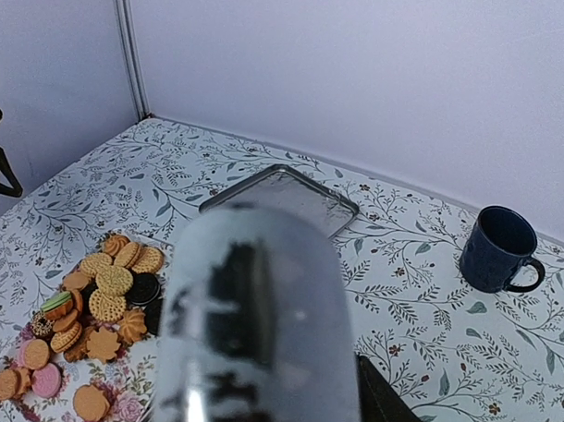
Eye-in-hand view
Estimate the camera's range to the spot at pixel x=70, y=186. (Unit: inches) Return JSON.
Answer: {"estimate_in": 21.7}
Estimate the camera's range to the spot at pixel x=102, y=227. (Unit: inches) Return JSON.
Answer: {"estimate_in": 18.1}
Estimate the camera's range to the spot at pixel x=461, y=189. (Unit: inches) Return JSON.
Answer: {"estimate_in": 19.5}
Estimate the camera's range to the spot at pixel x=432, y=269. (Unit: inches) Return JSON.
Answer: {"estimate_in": 15.3}
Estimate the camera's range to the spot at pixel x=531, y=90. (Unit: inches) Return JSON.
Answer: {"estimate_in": 13.4}
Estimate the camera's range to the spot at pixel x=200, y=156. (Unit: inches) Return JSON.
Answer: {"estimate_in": 24.0}
